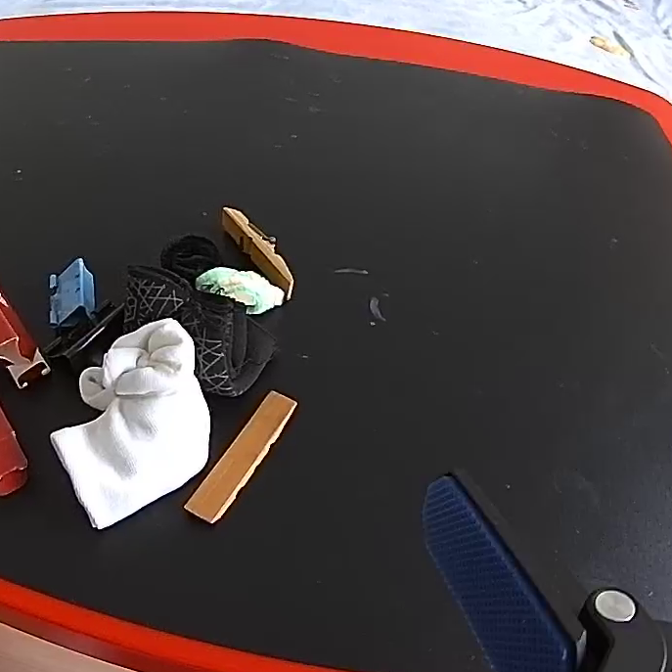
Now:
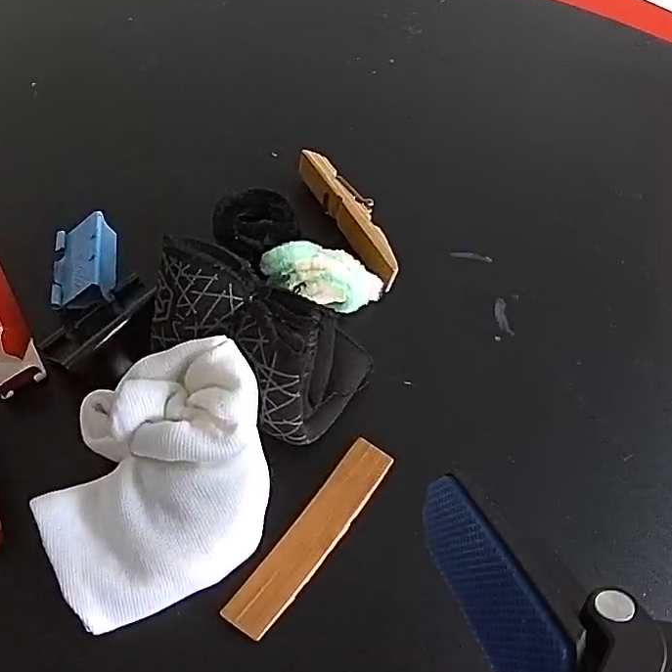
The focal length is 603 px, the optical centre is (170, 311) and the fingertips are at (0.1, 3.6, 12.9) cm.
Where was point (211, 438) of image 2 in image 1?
[166, 375]
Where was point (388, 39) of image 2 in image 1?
[294, 119]
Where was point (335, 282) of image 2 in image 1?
[247, 291]
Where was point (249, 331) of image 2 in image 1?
[188, 318]
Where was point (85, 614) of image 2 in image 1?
[92, 511]
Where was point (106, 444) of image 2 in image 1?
[98, 397]
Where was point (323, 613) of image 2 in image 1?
[258, 505]
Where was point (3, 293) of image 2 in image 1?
[13, 318]
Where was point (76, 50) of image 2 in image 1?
[48, 143]
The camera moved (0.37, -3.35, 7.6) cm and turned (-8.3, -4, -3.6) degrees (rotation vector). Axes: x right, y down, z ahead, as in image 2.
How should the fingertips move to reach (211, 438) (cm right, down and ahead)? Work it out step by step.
Match in image 1: (166, 375)
Lens distortion: small
Corrected for the turn = (166, 375) rotated by (8.3, 4, 3.6) degrees = (207, 288)
Disparity in y = 288 - 438 = -150 px
Pixels from centre = 288 - 311 = -23 px
Depth = (focal length × move down - pixels from centre × move ahead) / disparity = (603 × (-3.35) - (-23) × 7.6) / (-150) = (-2020.05 - (-174.8)) / (-150) = -1845.25 / (-150) = 12.3 cm
Right of the camera = (x - centre x) × depth / focal length = (211 - 170) × 12.3 / 603 = 0.8 cm
Down from the camera = (y - centre y) × depth / focal length = (438 - 311) × 12.3 / 603 = 2.6 cm
From the fingertips = (right, down, depth) - fingertips = (0.8, 2.6, 12.3) - (0.1, 3.6, 12.9) = (0.7, -1.0, -0.6) cm
Would the fingertips close on that exact spot? maybe
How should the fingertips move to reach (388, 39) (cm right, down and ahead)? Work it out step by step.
Match in image 1: (294, 119)
Lens distortion: too large to triangulate
Depth by eye ≈ 26.9 cm
Right of the camera ≈ 11.1 cm
Down from the camera ≈ -13.8 cm
From the fingertips = (right, down, depth) - fingertips = (11.1, -13.8, 26.9) - (0.1, 3.6, 12.9) = (11.0, -17.4, 14.0) cm
Would the fingertips close on that exact spot? no
